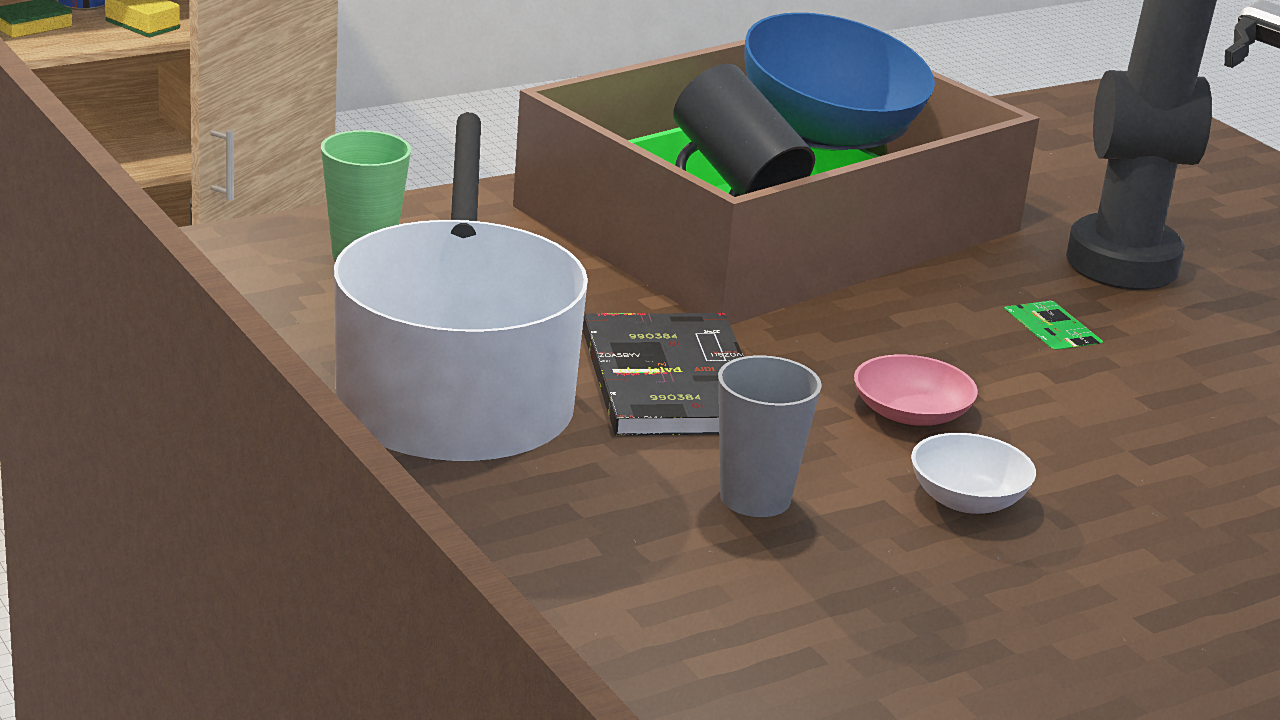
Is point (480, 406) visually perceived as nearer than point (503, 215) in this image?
Yes

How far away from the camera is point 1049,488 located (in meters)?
1.81

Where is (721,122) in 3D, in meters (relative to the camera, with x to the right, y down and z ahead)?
(0.072, -0.211, 2.024)

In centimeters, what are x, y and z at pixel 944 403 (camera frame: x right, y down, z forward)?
(25.5, 3.6, 190.8)

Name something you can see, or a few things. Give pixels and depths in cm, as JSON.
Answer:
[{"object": "cup", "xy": [363, 183], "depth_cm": 200.6}]

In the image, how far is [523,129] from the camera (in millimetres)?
2158

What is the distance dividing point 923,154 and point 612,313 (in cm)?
34.1

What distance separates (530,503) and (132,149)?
1.90 meters

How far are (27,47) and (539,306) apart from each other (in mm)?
1588

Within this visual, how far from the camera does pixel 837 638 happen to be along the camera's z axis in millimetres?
1598

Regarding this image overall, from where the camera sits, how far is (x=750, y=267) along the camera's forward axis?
2.00 m

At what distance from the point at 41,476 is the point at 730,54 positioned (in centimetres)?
79.8

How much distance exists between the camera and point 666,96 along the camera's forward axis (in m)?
2.26

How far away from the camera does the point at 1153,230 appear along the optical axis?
7.035 ft

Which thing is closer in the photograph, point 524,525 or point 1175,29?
point 524,525

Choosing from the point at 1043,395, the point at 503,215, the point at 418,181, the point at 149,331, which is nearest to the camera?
the point at 149,331

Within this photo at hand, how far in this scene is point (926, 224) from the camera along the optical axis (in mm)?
2143

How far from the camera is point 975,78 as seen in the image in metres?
5.25
